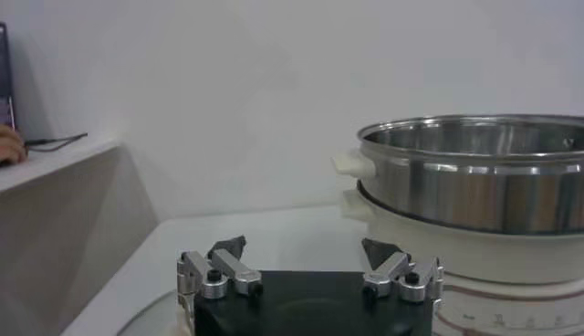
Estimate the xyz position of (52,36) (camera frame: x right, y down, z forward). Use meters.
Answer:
(-0.511, -0.280, 0.630)

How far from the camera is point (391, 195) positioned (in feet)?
1.098

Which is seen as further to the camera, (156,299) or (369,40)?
(369,40)

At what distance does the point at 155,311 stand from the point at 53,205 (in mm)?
501

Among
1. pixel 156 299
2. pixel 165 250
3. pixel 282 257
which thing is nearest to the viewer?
pixel 156 299

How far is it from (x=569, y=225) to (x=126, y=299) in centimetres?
57.1

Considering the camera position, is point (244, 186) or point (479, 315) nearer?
point (479, 315)

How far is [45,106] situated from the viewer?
668 mm

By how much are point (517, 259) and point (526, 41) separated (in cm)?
57.8

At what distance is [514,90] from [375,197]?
527 mm

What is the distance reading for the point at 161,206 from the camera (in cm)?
73.6

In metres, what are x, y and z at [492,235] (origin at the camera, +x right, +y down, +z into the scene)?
(0.178, 0.059, 0.266)

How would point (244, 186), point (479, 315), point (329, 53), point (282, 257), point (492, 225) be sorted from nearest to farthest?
point (492, 225) → point (479, 315) → point (282, 257) → point (329, 53) → point (244, 186)

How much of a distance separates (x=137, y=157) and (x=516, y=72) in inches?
34.34

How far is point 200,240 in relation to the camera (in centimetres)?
62.4

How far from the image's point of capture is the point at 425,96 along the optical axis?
66.9cm

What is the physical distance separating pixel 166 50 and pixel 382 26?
0.463m

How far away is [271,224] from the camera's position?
66.1 cm

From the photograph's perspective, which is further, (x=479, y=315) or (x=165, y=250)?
(x=165, y=250)

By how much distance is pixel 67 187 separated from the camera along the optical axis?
718mm

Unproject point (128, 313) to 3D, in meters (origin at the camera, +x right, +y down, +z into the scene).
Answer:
(-0.246, 0.215, 0.444)

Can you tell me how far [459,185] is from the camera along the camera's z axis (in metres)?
0.273

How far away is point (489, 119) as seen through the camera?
476mm
